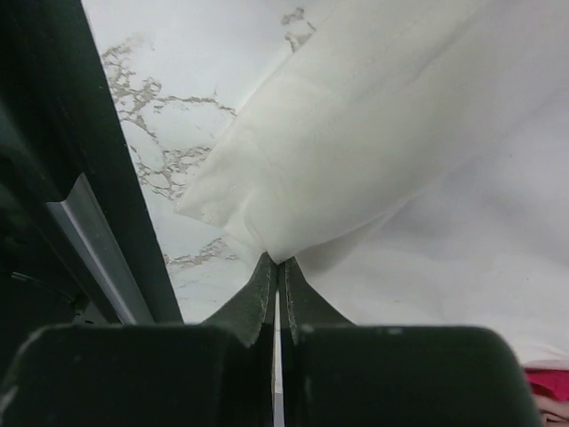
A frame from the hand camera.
Q1. whether the spot at [566, 244] is farther from the viewer than the spot at [437, 155]
True or false?
A1. true

Q2. whether the spot at [193, 312] is farther from the viewer than the spot at [537, 268]
True or false?
A2. true

Q3. whether the spot at [263, 271] is farther from the viewer than the spot at [361, 58]
True or false?
A3. true

Q4. If I'm looking through this camera, how far away is the spot at [473, 79] (centimetres)? Answer in a sentence.
A4. The spot at [473, 79] lies at roughly 10.0 cm from the camera.

Q5. Report the point-to-point distance between the spot at [473, 79] and the spot at [193, 312]. I need it in centimetres. Answer in a sentence.
A5. The Euclidean distance from the spot at [473, 79] to the spot at [193, 312] measures 21.7 cm.

